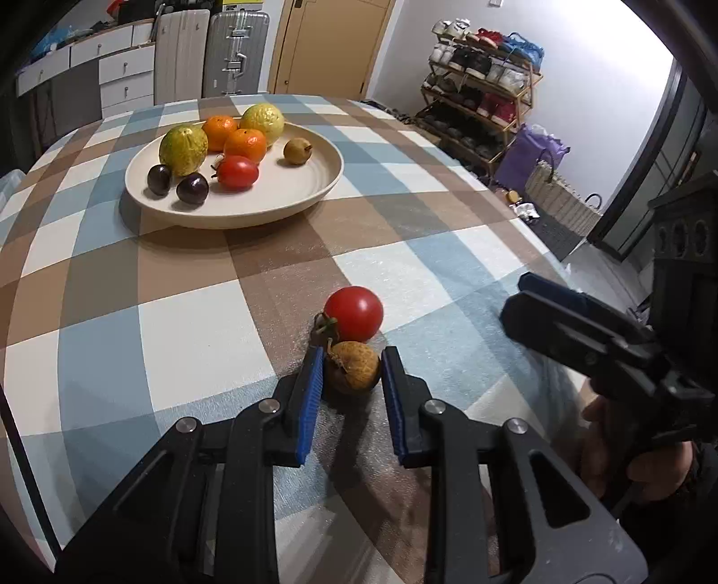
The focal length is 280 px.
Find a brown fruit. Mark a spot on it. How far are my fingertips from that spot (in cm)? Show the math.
Where the fingertips would meet: pixel (351, 353), depth ≈ 13.1 cm
Brown fruit: pixel (352, 361), depth ≈ 11.7 cm
Ahead = object depth - fingertip depth = 11.7 - 13.1 = -1.4 cm
Right of the fingertips ≈ 0.1 cm
Down from the fingertips ≈ 0.0 cm
Total distance = √(ahead² + right² + down²) = √((-1.4)² + 0.1² + 0.0²) = 1.4 cm
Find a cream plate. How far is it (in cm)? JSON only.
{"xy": [285, 189], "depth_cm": 22.2}
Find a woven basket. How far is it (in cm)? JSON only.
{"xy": [547, 189], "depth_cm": 80.5}
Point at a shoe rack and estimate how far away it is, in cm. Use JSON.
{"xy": [524, 100], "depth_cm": 106.7}
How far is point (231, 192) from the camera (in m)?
0.204
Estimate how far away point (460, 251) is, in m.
0.234
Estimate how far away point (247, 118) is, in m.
0.229
